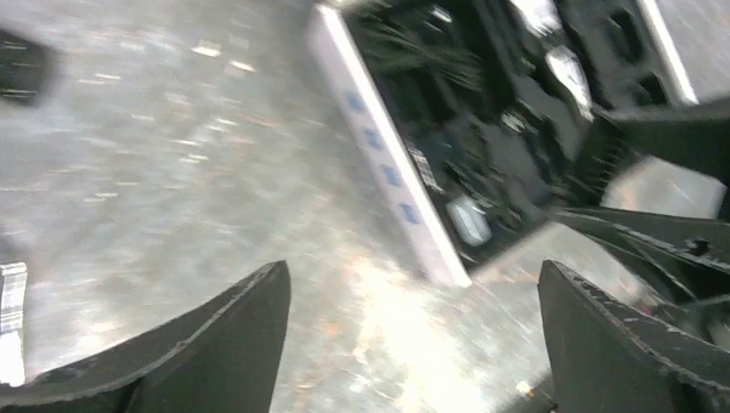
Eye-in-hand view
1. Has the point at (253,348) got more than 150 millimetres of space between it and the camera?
nope
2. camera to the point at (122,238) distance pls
approx. 354 millimetres
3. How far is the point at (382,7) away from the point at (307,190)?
approx. 139 millimetres
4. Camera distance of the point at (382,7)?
approx. 370 millimetres
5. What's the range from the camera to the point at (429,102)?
approx. 403 millimetres
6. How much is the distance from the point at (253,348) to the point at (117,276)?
approx. 270 millimetres
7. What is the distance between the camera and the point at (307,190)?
approx. 390 millimetres
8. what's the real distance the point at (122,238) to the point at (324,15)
approx. 194 millimetres
